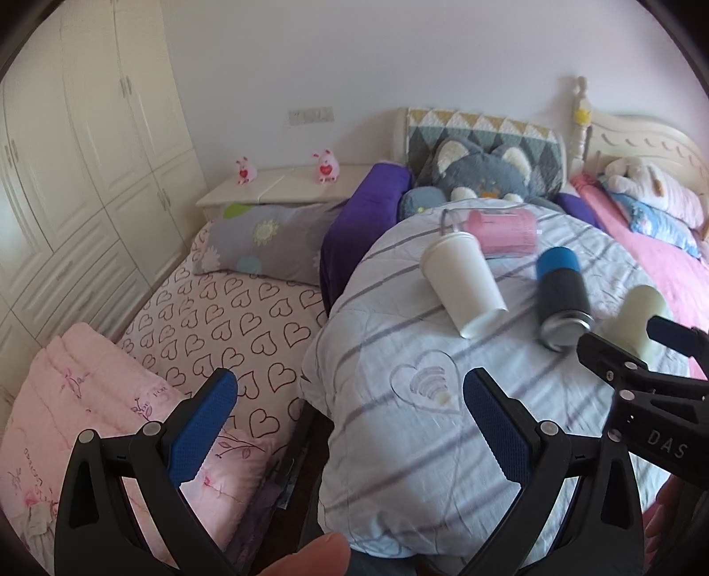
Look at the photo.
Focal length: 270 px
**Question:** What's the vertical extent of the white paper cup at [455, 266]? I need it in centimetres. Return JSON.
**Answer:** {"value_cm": 6.5}

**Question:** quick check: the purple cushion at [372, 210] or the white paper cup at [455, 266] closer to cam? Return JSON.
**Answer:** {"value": "white paper cup"}

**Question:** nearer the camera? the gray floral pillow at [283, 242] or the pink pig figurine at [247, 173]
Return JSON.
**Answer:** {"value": "gray floral pillow"}

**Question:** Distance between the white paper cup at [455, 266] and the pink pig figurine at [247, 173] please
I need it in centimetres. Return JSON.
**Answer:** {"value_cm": 144.4}

